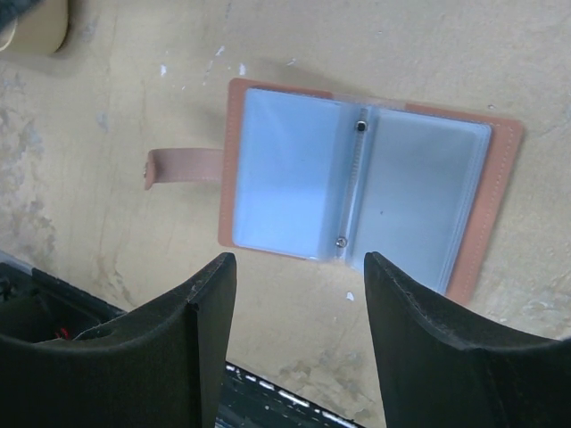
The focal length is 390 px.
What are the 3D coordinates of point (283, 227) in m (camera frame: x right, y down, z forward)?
(-0.001, 0.009, 0.244)

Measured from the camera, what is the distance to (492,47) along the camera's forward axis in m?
0.182

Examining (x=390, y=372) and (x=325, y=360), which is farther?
(x=325, y=360)

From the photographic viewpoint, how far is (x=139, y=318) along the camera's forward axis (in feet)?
0.281

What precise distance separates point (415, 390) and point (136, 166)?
299 millimetres

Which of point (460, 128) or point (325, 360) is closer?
point (460, 128)

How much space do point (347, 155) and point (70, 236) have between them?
0.317 m

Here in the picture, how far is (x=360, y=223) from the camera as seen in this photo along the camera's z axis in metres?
0.222

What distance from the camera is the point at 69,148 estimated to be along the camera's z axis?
0.368 m

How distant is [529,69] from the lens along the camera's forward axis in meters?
0.176

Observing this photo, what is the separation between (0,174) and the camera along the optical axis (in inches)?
17.41

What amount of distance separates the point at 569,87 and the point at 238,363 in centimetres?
28.8

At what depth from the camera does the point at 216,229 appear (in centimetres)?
29.8

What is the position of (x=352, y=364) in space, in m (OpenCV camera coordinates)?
(0.047, 0.104, 0.263)

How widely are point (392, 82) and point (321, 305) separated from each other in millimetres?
150

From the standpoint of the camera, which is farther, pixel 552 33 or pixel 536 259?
pixel 536 259

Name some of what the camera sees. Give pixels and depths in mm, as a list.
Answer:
- black rail (274,388): 303 mm

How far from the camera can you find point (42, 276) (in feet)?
1.448
